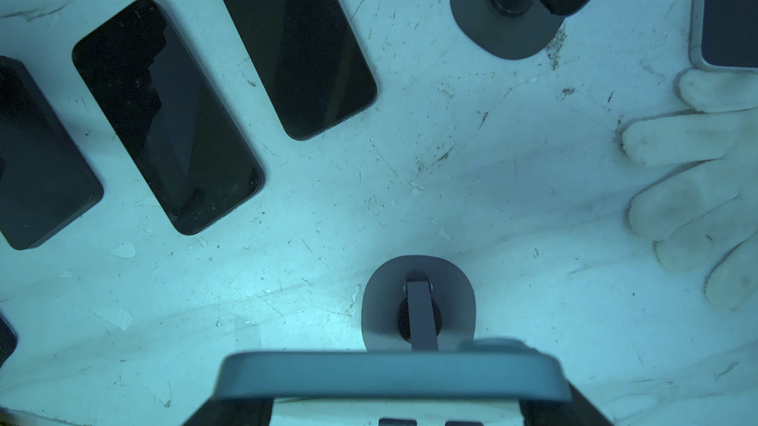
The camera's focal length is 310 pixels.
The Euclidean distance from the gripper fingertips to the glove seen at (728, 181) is 276 millimeters.
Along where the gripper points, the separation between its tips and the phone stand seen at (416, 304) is 84 millimeters.
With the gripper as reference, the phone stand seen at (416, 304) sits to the right.
